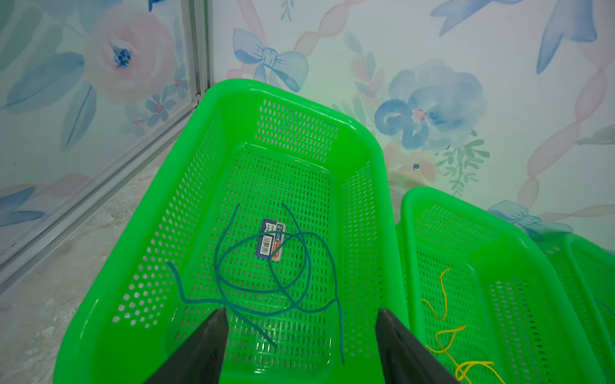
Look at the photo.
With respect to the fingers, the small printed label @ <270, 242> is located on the left.
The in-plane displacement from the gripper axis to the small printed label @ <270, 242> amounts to 4.6 cm left and 10.4 cm down.
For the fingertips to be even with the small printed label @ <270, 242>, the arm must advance 18.0 cm.
